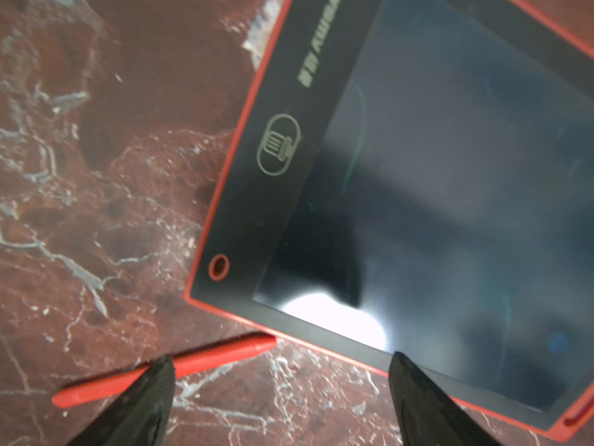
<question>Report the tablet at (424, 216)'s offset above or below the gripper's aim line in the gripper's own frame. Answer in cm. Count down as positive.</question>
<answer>-4.5</answer>
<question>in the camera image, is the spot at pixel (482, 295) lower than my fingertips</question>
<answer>No.</answer>
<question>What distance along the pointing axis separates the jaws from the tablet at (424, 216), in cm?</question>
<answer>2.9</answer>
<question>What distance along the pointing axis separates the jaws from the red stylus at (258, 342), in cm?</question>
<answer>1.8</answer>
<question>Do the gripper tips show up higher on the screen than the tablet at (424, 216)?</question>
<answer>No.</answer>
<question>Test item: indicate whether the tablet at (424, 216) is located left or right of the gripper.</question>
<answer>right</answer>
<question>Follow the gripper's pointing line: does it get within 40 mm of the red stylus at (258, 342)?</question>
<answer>Yes.</answer>
